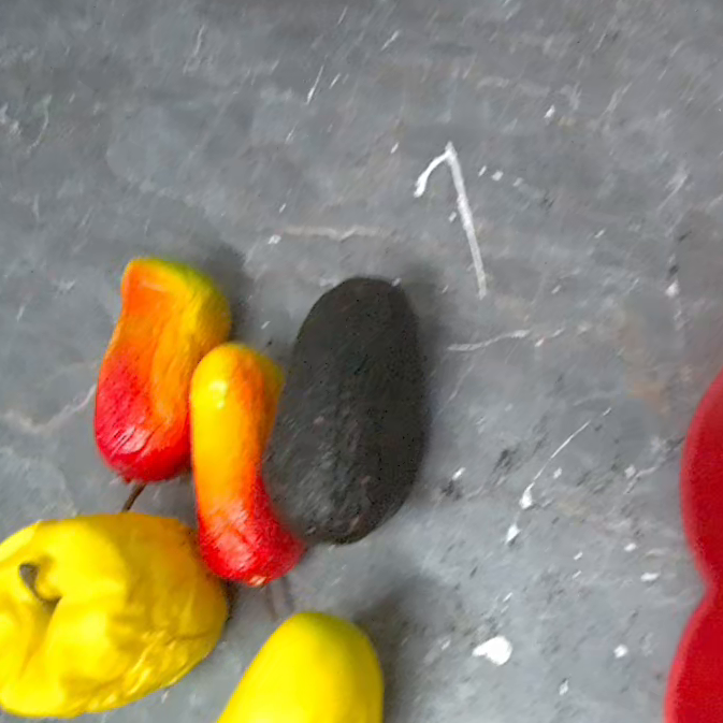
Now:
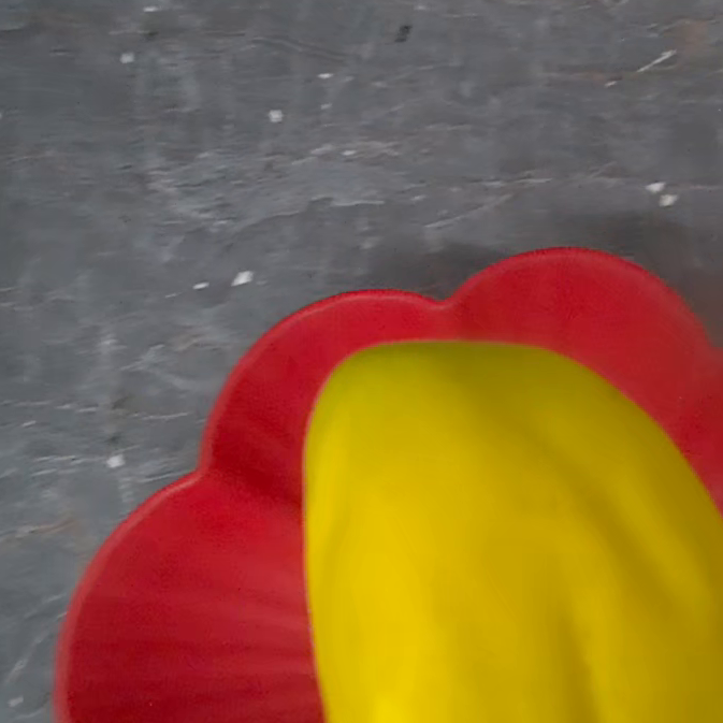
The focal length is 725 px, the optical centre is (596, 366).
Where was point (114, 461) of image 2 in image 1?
[671, 289]
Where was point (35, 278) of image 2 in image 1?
[624, 105]
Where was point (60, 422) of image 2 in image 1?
[628, 241]
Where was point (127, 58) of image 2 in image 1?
out of view
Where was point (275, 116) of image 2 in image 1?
out of view
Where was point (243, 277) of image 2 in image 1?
out of view
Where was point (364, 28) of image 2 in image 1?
out of view
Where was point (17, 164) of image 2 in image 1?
out of view
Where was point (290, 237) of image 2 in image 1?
out of view
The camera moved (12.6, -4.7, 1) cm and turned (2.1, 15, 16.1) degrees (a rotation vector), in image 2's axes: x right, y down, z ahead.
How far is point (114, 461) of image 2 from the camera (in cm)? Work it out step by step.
Same point in image 1: (671, 289)
Lens distortion: small
With the camera's turn undone = (671, 289) rotated by (-2.1, -15, -16.1) degrees = (462, 324)
Shift in x = 462 - 114 = 348 px
Pixels from centre = 462 - 596 = -134 px
Depth = (focal length * move right - pixels from centre * move ahead) / shift = (725 * 12.6 - (-134) * 1) / 348 = (9135 - (-134)) / 348 = 9269 / 348 = 26.6 cm
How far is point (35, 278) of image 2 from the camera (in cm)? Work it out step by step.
Same point in image 1: (624, 105)
Lens distortion: small, but non-square pixels can throw off triangulation
Estimated depth: about 28.3 cm
